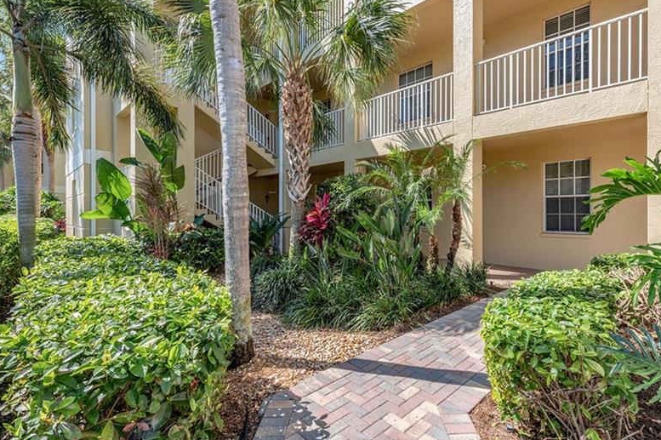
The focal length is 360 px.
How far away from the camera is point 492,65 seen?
7.90 metres

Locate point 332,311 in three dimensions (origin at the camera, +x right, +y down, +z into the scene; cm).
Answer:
(6, 148, 598)

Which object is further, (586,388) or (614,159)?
(614,159)

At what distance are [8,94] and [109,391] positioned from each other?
75.7 feet

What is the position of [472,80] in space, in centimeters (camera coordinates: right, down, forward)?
(331, -325, 778)

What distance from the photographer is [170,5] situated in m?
7.28

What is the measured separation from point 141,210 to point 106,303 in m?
6.10

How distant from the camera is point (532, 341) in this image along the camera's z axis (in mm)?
2604

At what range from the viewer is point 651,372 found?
216 cm

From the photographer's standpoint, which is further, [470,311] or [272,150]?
[272,150]

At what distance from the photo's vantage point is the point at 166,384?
2.16 m

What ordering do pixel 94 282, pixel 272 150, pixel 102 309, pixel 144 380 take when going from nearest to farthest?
1. pixel 144 380
2. pixel 102 309
3. pixel 94 282
4. pixel 272 150

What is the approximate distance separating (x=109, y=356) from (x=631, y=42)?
31.5 ft

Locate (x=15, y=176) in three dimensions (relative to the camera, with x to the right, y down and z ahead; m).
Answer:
(-5.91, -0.86, 7.18)

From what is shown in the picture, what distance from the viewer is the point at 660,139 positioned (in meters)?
5.30

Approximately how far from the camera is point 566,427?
2.61 meters

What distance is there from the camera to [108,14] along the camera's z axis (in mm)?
7481

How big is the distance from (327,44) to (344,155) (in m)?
4.16

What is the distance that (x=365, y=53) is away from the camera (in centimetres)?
681

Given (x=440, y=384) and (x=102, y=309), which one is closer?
(x=102, y=309)

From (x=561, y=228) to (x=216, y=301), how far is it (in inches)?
370

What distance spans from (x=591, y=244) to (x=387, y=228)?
5.98 meters

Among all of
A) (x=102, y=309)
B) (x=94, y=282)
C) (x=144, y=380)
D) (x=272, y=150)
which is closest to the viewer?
(x=144, y=380)
